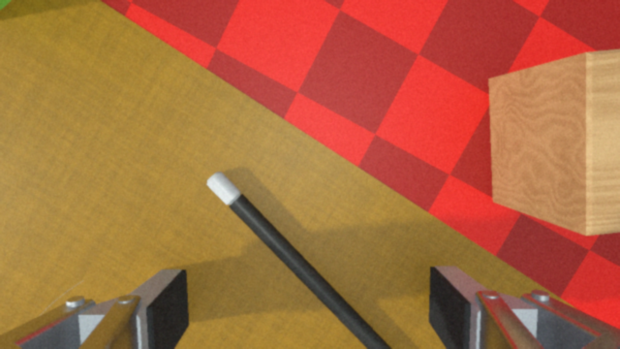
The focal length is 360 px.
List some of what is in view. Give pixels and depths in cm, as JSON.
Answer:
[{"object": "pen", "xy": [294, 261], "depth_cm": 13.2}, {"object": "cube", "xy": [560, 142], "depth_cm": 10.0}]

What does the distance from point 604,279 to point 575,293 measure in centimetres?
1.3

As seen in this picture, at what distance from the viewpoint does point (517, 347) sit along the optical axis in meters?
0.08

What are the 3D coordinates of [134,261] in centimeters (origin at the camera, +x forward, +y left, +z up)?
(13.7, 6.8, -3.3)

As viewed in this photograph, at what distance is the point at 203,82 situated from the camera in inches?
5.11

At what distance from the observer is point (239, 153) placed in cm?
13.3

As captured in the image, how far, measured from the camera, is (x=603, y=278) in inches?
5.71

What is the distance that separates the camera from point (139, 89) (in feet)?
0.42

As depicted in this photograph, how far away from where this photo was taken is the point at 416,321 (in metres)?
0.14

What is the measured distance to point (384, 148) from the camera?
135mm

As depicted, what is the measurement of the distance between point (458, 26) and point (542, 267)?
0.10 meters

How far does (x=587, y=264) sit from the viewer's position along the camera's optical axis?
14.4cm

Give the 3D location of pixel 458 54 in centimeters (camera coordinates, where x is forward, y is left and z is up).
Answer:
(13.2, -5.5, 4.4)
